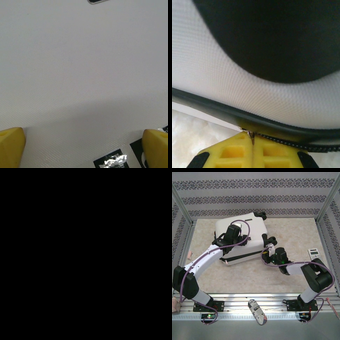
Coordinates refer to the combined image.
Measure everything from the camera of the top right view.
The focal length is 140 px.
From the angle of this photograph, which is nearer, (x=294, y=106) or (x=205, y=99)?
(x=294, y=106)

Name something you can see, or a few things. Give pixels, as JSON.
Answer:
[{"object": "black zipper band", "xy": [209, 109]}, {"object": "wheel", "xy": [286, 34]}]

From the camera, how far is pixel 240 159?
0.191 ft

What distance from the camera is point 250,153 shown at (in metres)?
0.062

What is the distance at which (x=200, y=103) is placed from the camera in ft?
0.254

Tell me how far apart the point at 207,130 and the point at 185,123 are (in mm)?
49

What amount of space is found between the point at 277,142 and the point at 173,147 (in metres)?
0.201

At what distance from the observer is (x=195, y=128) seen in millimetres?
213

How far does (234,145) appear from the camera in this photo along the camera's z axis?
0.070m

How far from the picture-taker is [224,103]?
73 millimetres

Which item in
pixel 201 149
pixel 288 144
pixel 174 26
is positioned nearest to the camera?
pixel 174 26

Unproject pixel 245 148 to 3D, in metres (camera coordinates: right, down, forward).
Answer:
(-0.005, 0.032, 0.068)

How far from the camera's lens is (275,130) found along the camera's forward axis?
6.5 cm

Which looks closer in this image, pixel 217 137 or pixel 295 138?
pixel 295 138

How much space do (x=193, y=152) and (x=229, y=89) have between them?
176 mm

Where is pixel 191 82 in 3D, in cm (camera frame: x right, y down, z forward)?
(-3.4, -0.1, 7.1)

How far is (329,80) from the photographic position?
45 millimetres

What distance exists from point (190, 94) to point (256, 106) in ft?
0.143
